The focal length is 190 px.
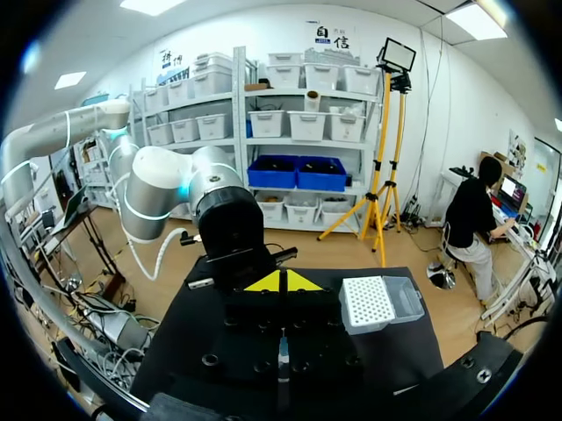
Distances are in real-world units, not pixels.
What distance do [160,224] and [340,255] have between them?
1.596 m

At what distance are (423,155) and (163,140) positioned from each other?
9.804 feet

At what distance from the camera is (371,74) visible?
3.512 feet

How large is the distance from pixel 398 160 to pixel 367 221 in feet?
2.164

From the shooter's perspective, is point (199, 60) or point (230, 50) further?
point (230, 50)

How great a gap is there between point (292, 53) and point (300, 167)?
1.105m

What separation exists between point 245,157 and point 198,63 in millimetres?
1039

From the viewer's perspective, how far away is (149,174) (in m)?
0.217

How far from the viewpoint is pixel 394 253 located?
160.2 centimetres

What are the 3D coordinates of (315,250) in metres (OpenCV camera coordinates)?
(0.291, 0.430, 1.698)

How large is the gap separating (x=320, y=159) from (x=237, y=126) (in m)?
0.954

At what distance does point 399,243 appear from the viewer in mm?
1734

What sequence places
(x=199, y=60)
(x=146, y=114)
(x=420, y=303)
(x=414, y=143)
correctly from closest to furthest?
1. (x=420, y=303)
2. (x=199, y=60)
3. (x=146, y=114)
4. (x=414, y=143)

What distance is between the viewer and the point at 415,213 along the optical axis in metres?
2.062

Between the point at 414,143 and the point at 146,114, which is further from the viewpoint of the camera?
the point at 414,143

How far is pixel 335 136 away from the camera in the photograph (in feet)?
4.567

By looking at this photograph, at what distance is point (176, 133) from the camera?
5.089 feet

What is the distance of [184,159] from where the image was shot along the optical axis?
0.289m

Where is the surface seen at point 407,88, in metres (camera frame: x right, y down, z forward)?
(1.054, -1.008, 1.098)

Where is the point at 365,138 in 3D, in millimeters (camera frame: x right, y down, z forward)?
(840, -694, 1710)

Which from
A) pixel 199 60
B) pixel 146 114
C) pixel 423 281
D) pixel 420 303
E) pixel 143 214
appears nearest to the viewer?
pixel 143 214

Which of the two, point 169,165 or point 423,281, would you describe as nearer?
point 169,165

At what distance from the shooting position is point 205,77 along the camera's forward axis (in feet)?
4.039
